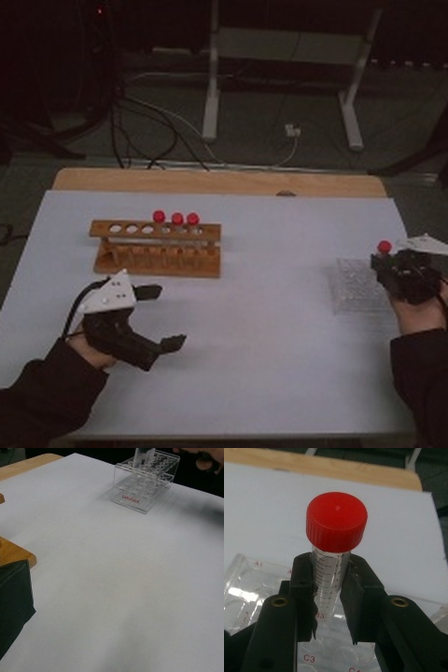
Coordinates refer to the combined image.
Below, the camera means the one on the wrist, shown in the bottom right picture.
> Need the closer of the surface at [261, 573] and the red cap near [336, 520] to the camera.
red cap near [336, 520]
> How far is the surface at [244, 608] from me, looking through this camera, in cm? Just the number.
11.5
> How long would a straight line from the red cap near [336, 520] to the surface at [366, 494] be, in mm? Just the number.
267
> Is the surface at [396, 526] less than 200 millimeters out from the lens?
No
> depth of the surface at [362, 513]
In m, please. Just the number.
0.064
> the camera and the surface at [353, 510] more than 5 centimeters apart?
Yes
